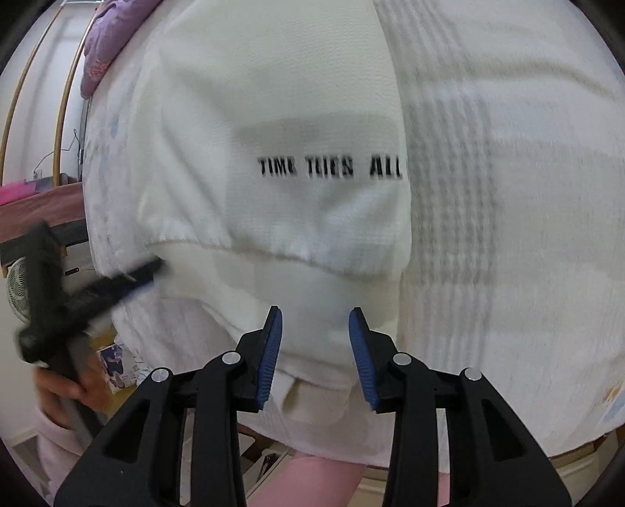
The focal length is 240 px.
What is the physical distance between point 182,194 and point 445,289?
227 millimetres

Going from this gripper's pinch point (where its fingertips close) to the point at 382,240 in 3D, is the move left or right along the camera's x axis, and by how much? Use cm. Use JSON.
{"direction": "right", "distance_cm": 3.8}

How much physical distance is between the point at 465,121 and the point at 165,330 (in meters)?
0.493

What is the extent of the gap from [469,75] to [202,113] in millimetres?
206

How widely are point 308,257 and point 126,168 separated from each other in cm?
39.6

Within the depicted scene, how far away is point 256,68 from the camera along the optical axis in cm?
13.5

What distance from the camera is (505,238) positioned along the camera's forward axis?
0.114m

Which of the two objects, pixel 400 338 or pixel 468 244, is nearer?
pixel 468 244

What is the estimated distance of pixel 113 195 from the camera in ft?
1.199

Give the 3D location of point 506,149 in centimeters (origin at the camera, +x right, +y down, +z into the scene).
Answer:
(11.6, -6.2, 9.8)

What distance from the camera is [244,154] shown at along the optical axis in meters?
0.158

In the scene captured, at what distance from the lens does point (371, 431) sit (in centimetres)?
19.6

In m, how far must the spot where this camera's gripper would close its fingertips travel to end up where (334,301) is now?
0.027

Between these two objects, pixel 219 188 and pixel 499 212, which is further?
pixel 219 188

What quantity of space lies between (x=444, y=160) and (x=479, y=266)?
70mm

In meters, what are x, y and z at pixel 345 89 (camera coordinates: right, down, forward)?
(0.020, -0.099, 0.119)

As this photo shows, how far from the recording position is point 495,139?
100mm

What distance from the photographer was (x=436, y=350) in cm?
14.7

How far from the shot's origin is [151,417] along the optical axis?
4.5 centimetres

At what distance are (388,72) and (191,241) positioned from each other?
208 millimetres

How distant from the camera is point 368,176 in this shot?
12.6 centimetres

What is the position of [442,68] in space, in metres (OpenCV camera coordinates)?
(0.081, -0.116, 0.100)

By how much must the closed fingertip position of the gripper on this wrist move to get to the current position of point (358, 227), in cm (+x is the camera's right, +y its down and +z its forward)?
(2.5, -5.1, 0.6)

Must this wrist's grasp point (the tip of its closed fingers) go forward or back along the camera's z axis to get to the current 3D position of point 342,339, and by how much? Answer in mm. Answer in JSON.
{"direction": "forward", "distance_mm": 26}
